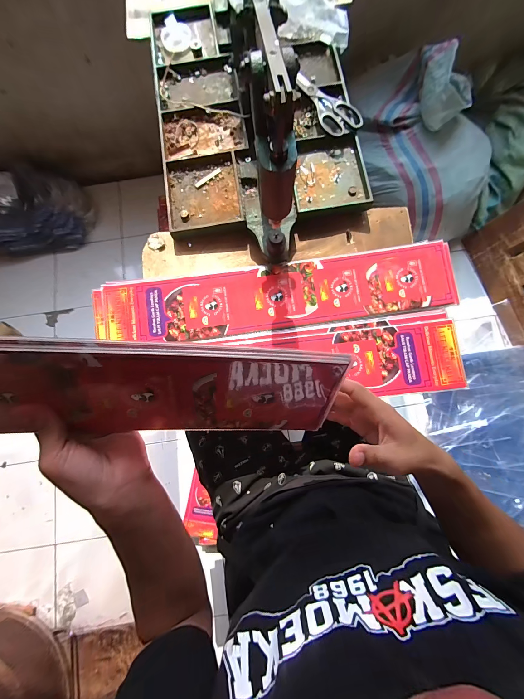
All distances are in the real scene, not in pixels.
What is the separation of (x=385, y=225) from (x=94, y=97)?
54.77 inches

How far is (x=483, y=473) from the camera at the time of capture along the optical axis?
1.036 meters

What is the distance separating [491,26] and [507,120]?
1.074ft

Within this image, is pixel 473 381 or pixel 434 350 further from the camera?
pixel 473 381

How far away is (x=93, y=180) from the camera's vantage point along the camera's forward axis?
4.664 feet

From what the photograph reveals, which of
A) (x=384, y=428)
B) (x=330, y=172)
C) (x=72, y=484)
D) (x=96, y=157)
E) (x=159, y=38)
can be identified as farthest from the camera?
(x=96, y=157)

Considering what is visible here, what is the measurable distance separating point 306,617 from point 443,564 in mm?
140

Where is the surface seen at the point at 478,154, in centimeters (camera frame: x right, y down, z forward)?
(82.3, -73.9, 102.4)

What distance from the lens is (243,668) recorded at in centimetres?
22.7

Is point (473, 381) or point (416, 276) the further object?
point (473, 381)

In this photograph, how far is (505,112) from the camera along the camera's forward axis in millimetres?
1115

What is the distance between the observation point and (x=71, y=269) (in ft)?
4.518

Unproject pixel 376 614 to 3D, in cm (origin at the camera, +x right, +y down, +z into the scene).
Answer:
(9.8, 22.6, 23.0)

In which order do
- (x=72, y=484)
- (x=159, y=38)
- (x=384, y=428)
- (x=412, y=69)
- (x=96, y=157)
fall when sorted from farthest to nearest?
(x=96, y=157)
(x=412, y=69)
(x=159, y=38)
(x=384, y=428)
(x=72, y=484)

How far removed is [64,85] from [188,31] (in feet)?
3.032

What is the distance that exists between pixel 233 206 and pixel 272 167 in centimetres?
23.1

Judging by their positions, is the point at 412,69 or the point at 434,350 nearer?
the point at 434,350

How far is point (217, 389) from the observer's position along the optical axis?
242 millimetres

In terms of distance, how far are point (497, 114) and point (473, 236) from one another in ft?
1.589

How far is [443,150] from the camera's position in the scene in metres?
0.951

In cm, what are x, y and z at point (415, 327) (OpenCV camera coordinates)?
(24.8, -3.5, 43.6)

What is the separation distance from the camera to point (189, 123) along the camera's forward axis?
52.5 cm

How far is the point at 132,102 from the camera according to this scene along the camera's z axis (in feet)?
3.645
